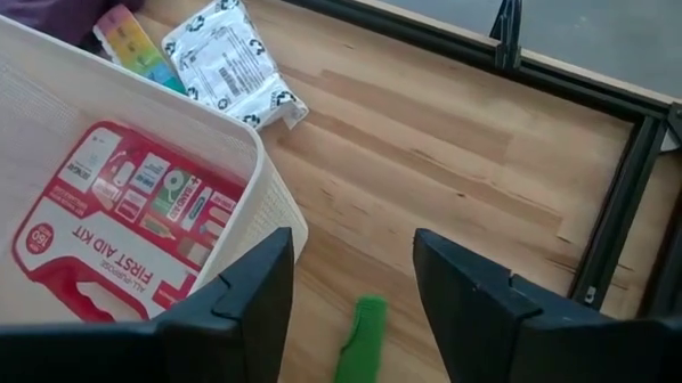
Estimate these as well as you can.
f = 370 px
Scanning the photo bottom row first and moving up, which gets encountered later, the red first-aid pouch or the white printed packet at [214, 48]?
the white printed packet
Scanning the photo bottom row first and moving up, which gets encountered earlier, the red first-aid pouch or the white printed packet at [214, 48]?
the red first-aid pouch
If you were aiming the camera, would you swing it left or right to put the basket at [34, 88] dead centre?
left
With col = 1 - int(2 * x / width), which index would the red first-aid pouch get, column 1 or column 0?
column 1
